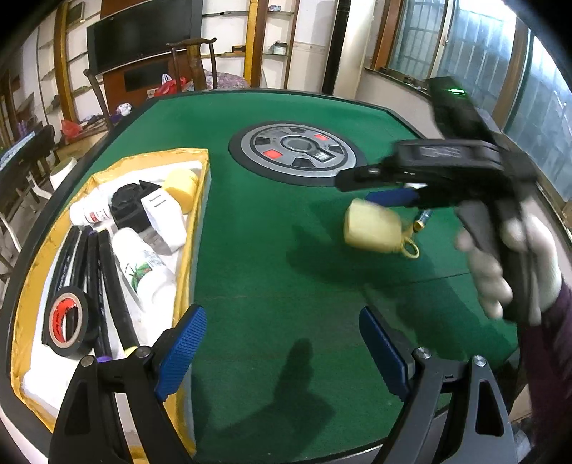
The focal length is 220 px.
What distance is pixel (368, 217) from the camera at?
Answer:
about 20.9cm
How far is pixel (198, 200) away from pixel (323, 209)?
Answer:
about 13.8cm
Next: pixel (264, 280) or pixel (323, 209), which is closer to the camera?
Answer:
pixel (264, 280)
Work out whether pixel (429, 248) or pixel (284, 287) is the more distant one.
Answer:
pixel (429, 248)
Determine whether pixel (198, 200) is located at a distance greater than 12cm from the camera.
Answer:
yes
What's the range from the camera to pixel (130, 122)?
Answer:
about 39.3cm
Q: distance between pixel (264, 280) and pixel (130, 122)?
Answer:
about 55.2cm
